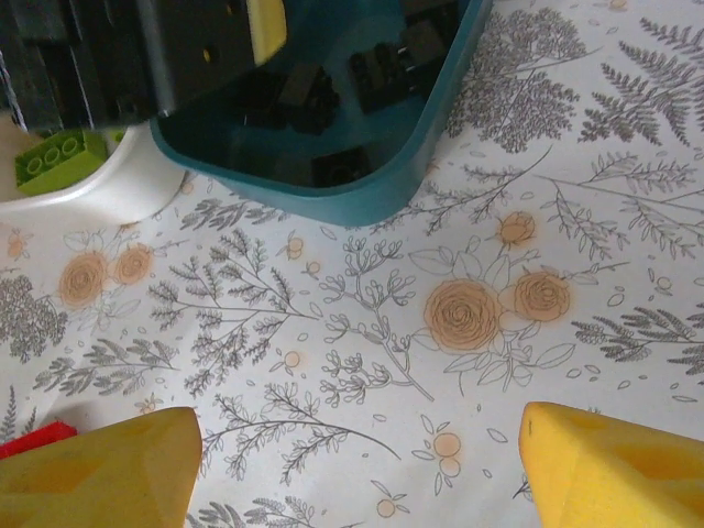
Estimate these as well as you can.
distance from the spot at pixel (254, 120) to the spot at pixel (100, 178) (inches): 4.0
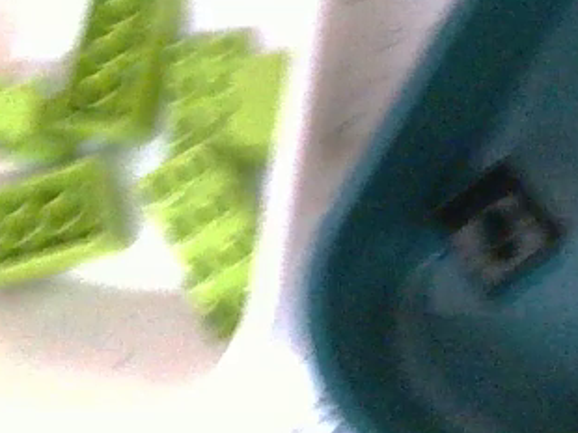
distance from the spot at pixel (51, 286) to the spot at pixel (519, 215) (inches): 7.0
